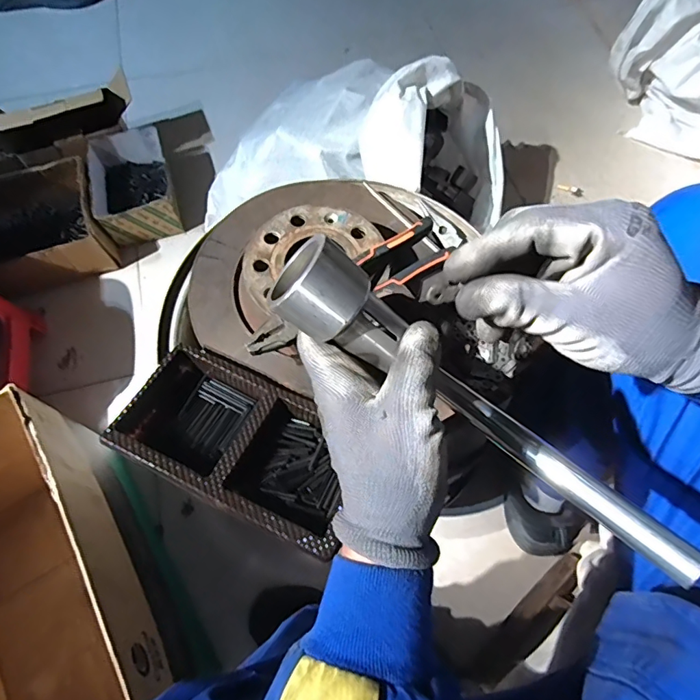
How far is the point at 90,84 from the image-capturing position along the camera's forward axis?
1115mm

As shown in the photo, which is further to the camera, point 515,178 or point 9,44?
point 9,44

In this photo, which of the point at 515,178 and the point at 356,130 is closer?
the point at 356,130

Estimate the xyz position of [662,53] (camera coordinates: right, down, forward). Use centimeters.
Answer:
(62.9, -59.5, 96.1)

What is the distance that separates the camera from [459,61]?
1187 mm

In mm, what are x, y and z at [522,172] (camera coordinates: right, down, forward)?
(374, -383, 1033)

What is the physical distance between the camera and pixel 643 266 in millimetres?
217

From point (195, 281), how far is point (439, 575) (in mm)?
541

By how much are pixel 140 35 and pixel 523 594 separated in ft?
4.780

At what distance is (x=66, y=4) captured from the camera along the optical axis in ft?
3.887

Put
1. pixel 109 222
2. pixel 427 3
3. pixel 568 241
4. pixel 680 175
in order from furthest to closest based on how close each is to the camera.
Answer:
1. pixel 427 3
2. pixel 680 175
3. pixel 109 222
4. pixel 568 241

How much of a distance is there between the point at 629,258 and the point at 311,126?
2.202 feet

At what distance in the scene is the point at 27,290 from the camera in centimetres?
85.5

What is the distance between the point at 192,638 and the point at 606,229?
2.171 feet

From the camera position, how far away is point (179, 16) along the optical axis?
1.260 m

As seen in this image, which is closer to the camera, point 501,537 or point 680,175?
point 501,537

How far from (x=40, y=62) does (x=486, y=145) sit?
1.070 m

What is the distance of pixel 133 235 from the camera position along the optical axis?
915mm

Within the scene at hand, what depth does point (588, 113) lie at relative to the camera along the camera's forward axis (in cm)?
110.8

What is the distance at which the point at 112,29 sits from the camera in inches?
46.31

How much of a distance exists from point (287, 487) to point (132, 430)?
15.2 centimetres

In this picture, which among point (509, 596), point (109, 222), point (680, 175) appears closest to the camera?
point (509, 596)

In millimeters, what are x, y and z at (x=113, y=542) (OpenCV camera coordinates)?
(-266, 216, 536)
